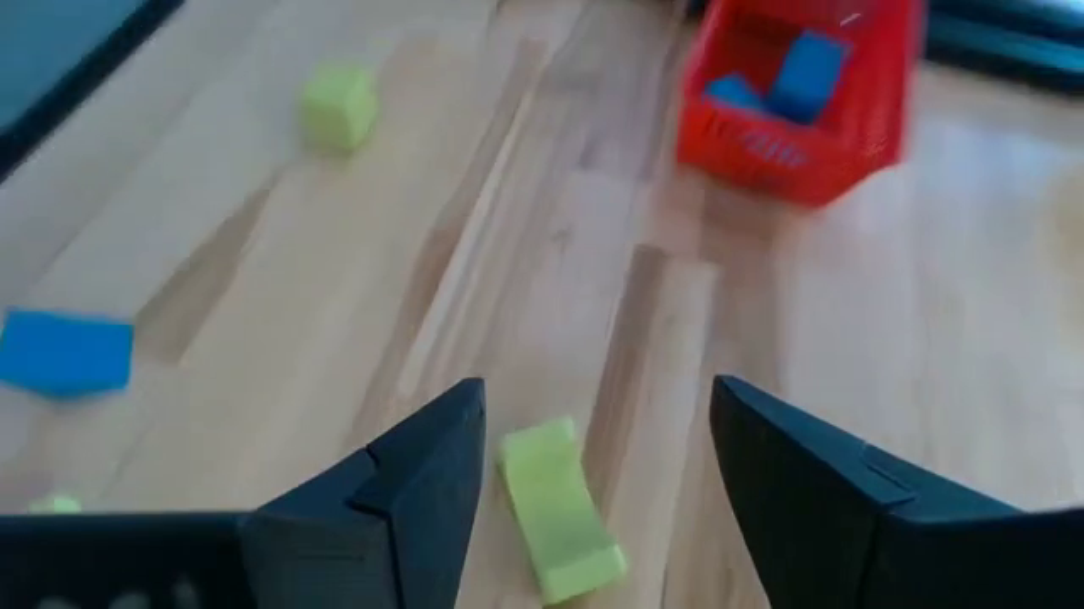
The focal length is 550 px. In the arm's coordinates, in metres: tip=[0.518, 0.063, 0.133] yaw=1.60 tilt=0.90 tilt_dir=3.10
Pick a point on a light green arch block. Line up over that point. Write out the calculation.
Light green arch block: pixel (556, 516)
Going straight down, the gripper lands at: (552, 512)
Error right in the picture: about 0.001 m
Error up in the picture: about -0.001 m
Picture right, in the arm's axes = (cos(yaw), sin(yaw)) = (cos(1.60), sin(1.60)) = (-0.029, 1.000)
Picture up, in the arm's axes = (-sin(yaw), cos(yaw)) = (-1.000, -0.029)
Move = error right * picture right + error up * picture up = 0.001 * (-0.029, 1.000) + (-0.001) * (-1.000, -0.029) = (0.001, 0.001) m
Target = tip + move = (0.518, 0.063) + (0.001, 0.001) = (0.519, 0.064) m
Length of the move = sqrt(0.001^2 + 0.001^2) = 0.001 m
Lined up already (within 0.02 m)? 0.001 < 0.02, so yes
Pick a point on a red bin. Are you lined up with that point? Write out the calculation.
Red bin: pixel (786, 156)
Going straight down, the gripper lands at: (552, 512)
Error right in the picture: about 0.120 m
Error up in the picture: about 0.174 m
Picture right, in the arm's axes = (cos(yaw), sin(yaw)) = (cos(1.60), sin(1.60)) = (-0.029, 1.000)
Picture up, in the arm's axes = (-sin(yaw), cos(yaw)) = (-1.000, -0.029)
Move = error right * picture right + error up * picture up = 0.120 * (-0.029, 1.000) + 0.174 * (-1.000, -0.029) = (-0.177, 0.115) m
Target = tip + move = (0.518, 0.063) + (-0.177, 0.115) = (0.341, 0.178) m
Length of the move = sqrt((-0.177)^2 + 0.115^2) = 0.211 m
Lined up (within 0.02 m)? 0.211 >= 0.02, so no
